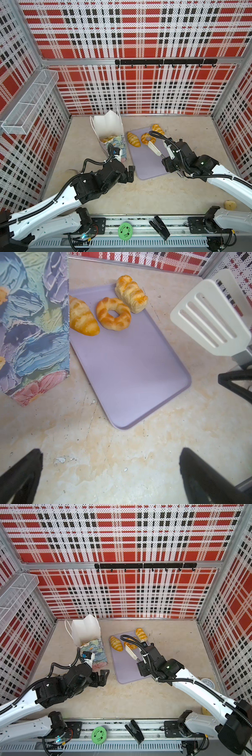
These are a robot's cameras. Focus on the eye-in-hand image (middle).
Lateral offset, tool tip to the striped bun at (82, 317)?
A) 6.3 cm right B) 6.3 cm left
B
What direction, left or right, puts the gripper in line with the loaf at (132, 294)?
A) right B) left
A
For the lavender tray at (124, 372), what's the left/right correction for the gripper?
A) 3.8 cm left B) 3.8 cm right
B
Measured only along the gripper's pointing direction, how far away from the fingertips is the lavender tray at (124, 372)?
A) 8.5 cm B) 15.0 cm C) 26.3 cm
C
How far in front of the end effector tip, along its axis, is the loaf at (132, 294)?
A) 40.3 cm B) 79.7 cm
A
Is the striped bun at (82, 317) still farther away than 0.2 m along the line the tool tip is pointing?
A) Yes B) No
A
